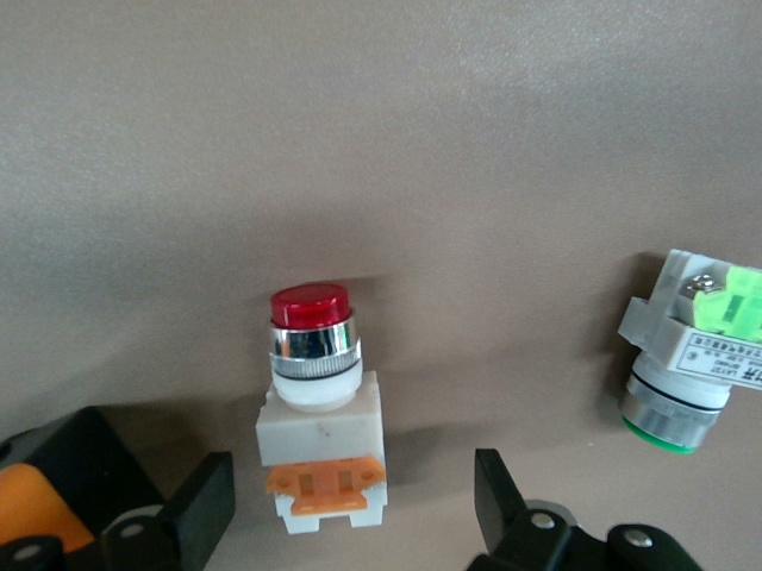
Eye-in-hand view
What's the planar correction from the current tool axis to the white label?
right 111 mm / up 45 mm
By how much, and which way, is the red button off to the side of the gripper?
left 10 mm
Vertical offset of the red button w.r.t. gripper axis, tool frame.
up 61 mm
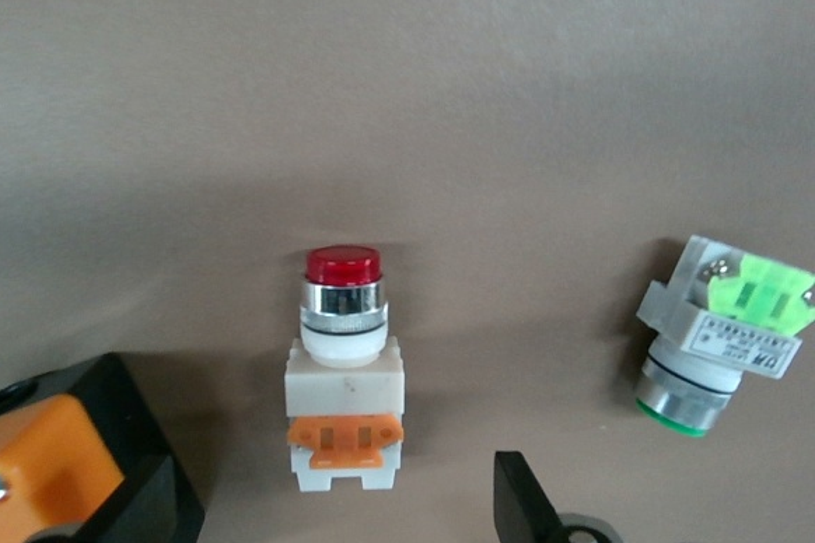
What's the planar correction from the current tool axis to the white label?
right 134 mm / up 33 mm
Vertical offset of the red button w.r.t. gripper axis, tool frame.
up 61 mm
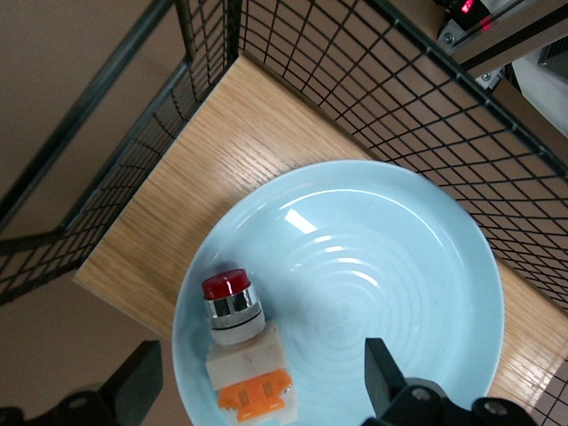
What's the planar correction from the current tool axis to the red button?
left 18 mm / up 31 mm
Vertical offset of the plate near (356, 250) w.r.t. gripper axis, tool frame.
up 39 mm
